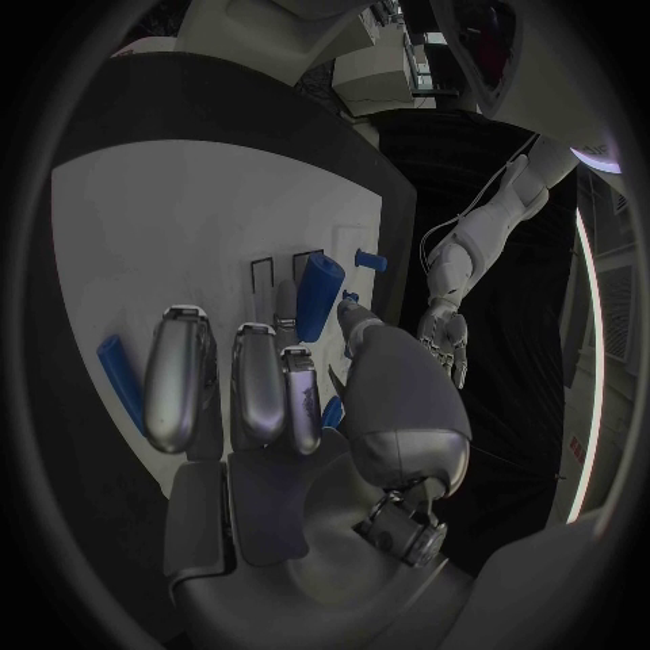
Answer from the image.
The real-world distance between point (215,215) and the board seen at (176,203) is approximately one inch.
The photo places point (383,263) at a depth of nine inches.
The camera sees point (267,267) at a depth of five inches.
